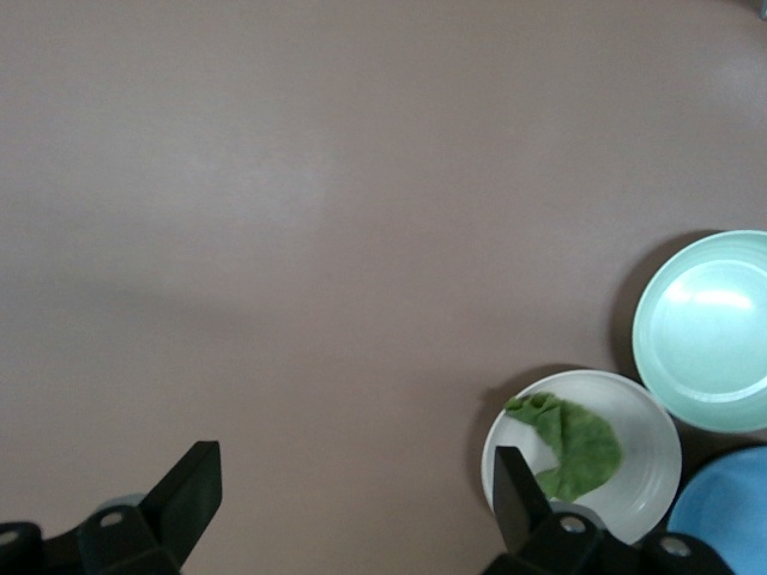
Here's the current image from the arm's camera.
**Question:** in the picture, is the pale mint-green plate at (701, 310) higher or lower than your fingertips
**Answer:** higher

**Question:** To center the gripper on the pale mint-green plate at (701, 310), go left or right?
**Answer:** right

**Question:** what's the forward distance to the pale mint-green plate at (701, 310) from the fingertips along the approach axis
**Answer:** 11.7 inches

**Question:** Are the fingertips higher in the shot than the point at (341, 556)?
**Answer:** yes

